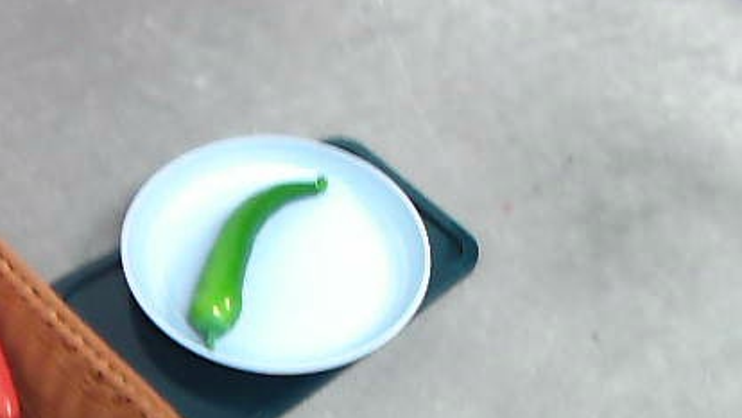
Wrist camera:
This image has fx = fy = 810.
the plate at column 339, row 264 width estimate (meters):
0.206
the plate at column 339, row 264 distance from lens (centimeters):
57.9
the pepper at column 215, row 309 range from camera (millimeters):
510
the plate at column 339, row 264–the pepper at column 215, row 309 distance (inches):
4.0
